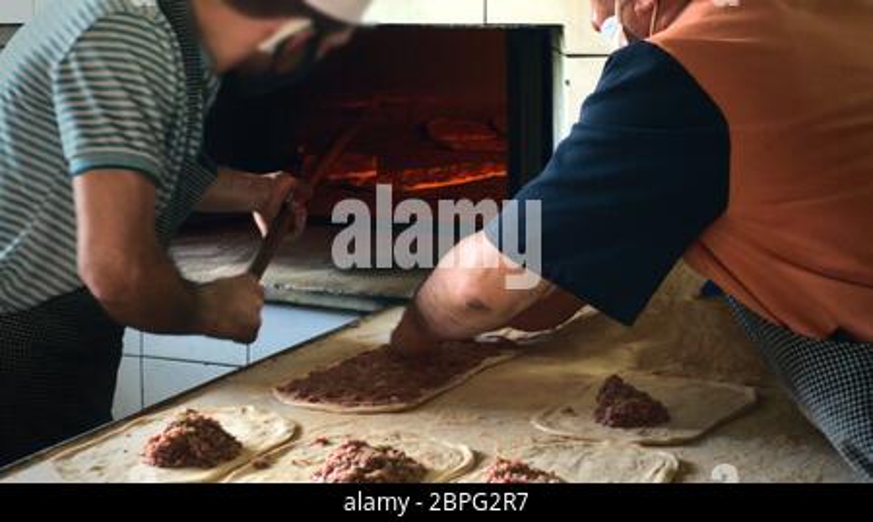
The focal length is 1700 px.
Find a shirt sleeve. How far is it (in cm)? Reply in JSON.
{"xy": [625, 185], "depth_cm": 215.4}
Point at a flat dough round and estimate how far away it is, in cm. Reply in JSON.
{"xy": [317, 453], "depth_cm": 228.3}
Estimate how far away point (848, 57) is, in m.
2.195
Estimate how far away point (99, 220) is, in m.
1.796
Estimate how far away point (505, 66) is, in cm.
307.2
